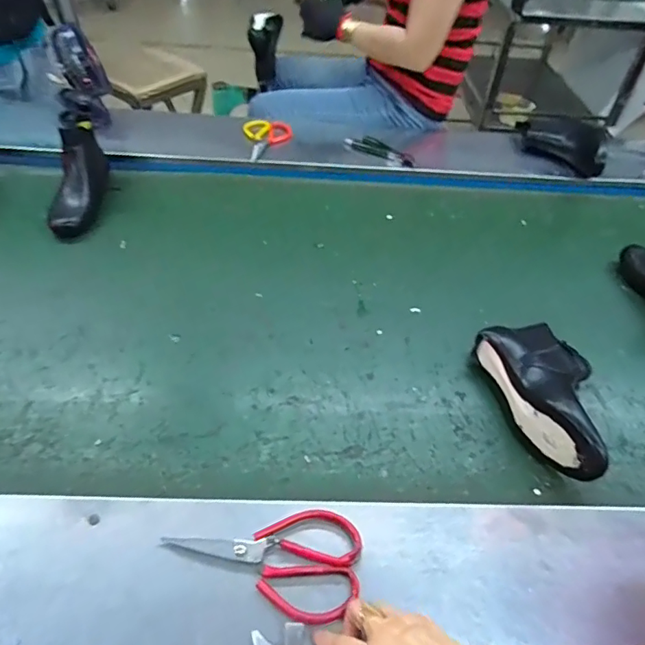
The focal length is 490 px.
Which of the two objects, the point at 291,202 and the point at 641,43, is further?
the point at 641,43

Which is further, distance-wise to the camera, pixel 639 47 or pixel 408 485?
pixel 639 47

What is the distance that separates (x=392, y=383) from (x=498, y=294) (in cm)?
25.9

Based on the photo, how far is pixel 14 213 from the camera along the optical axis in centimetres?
93.9

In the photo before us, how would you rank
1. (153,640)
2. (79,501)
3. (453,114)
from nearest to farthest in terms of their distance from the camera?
(153,640) < (79,501) < (453,114)

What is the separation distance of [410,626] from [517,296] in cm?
55.8

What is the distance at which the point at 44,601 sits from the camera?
47.6 centimetres

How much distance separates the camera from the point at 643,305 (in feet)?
2.791

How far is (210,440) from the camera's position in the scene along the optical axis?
636 millimetres

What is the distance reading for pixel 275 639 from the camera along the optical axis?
0.458 metres

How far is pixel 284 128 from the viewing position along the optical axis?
1197 mm

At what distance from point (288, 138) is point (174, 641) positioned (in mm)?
1029

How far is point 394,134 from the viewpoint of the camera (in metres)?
1.301

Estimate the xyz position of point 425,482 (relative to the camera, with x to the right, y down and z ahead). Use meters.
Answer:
(0.127, 0.197, 0.606)

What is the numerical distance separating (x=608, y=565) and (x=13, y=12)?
189.8cm

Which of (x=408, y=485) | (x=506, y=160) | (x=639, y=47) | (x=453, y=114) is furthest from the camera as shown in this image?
(x=453, y=114)

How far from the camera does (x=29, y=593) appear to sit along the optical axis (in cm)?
47.9

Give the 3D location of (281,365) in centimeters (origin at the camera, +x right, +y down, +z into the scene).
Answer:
(-6.0, 6.3, 72.5)

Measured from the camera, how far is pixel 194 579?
1.615ft

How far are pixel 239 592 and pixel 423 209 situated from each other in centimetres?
79.1

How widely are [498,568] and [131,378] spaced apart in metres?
0.518

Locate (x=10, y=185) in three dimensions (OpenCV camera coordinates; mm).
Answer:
(-633, -278, 1000)

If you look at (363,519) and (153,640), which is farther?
(363,519)
